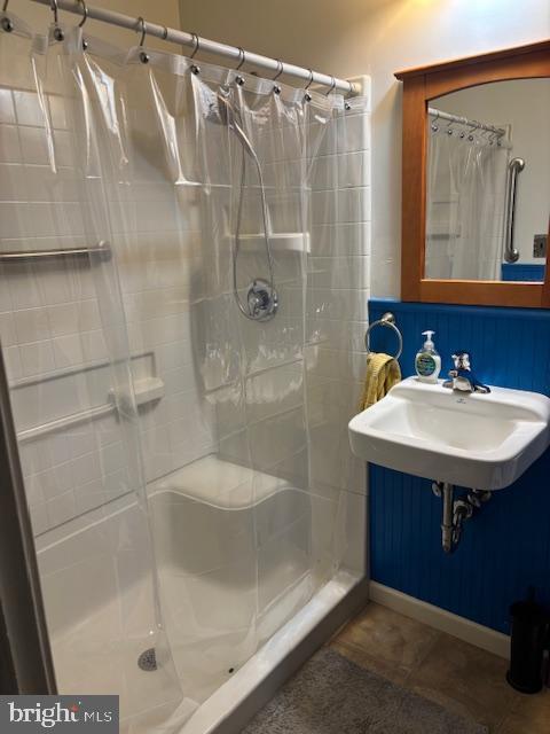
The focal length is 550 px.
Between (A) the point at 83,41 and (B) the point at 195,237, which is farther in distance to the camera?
(B) the point at 195,237

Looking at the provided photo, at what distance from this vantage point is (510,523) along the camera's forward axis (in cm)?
181

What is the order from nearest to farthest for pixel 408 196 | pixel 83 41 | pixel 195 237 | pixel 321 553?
pixel 83 41 → pixel 195 237 → pixel 408 196 → pixel 321 553

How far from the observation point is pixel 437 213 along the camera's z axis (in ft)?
5.87

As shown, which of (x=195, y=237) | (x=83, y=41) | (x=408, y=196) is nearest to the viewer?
(x=83, y=41)

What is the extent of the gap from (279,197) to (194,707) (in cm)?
151

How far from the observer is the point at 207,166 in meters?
1.45

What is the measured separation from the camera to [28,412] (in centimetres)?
143

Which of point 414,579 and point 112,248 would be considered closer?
point 112,248

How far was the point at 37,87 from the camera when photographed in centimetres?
116

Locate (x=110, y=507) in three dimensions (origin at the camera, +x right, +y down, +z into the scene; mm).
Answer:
(-436, 373, 1460)

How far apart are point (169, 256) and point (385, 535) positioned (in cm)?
135

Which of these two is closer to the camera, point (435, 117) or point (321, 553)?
point (435, 117)

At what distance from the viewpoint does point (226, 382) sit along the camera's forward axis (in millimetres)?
1688

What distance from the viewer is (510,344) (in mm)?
1682

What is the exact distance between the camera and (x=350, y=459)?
6.84ft

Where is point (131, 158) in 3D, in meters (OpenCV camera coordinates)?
(-0.34, -0.49, 1.30)

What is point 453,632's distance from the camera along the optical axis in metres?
2.02

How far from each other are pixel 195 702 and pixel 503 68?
2.02 meters

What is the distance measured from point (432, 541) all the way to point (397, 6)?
178cm

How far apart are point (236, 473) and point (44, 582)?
633 millimetres

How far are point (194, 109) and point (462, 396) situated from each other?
1.13 meters

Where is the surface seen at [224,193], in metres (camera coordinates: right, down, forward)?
(-0.14, -0.48, 1.52)
